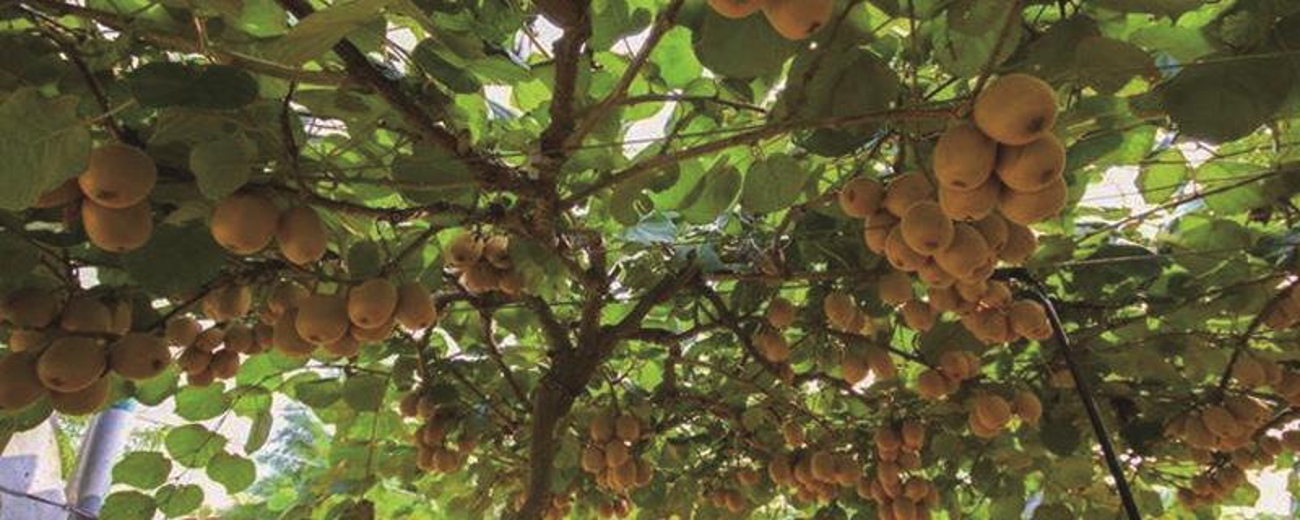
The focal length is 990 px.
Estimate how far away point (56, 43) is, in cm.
69.8
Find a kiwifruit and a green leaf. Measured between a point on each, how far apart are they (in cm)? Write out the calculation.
Kiwifruit: pixel (117, 176), depth ~ 66.9 cm
Green leaf: pixel (192, 86), depth ~ 65.4 cm
Gap in the image plane ~ 8.2 cm
Depth gap = 66.9 - 65.4 = 1.5 cm
Total distance = sqrt(gap in the image plane**2 + depth gap**2) = sqrt(8.2**2 + 1.5**2) = 8.3 cm
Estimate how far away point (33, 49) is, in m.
0.69
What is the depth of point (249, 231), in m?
0.74
